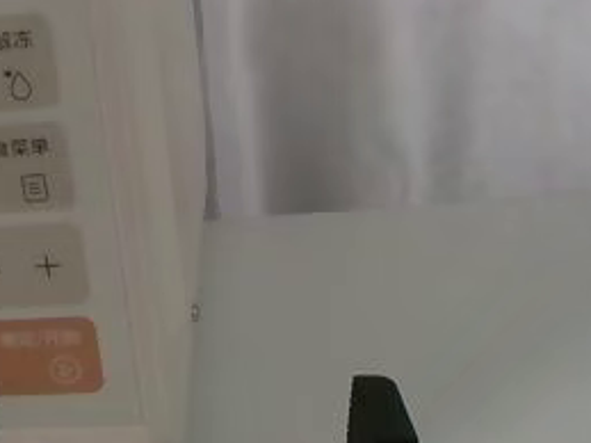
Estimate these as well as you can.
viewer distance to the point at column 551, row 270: 0.45 meters.
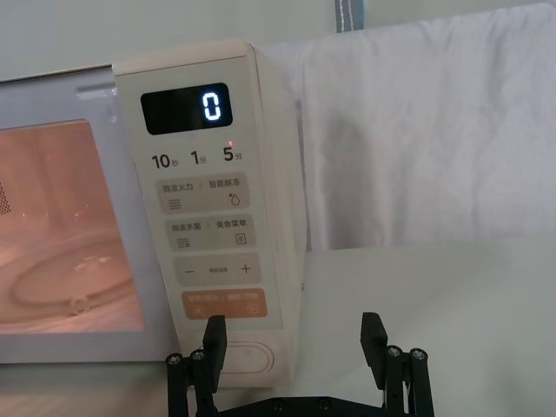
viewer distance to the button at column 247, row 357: 0.25 meters.
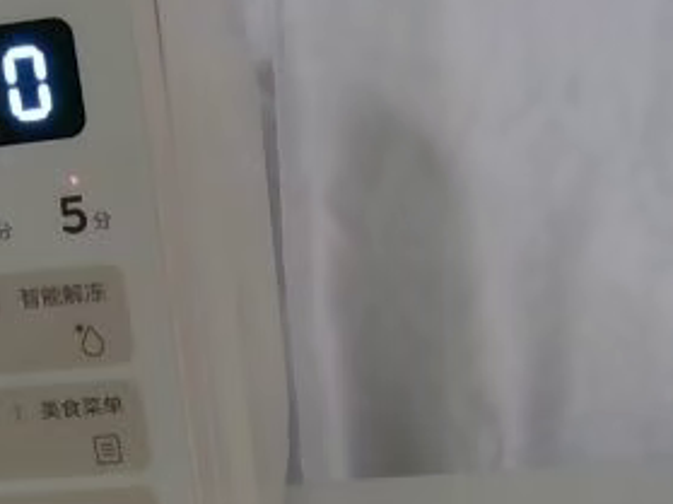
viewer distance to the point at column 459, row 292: 0.56 meters.
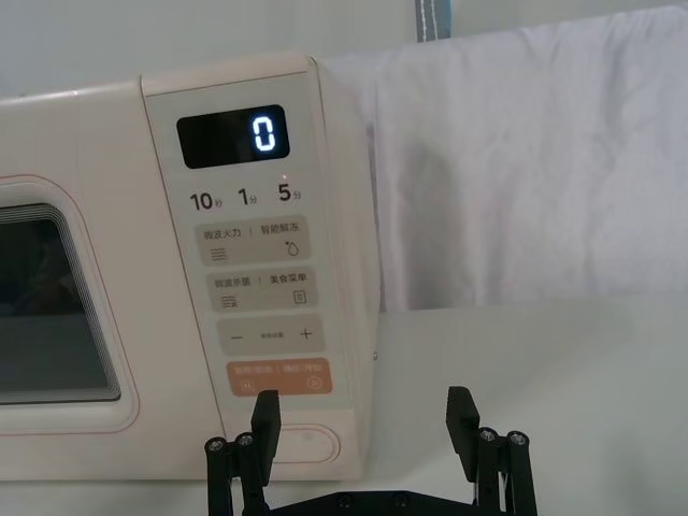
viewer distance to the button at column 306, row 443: 0.25 meters.
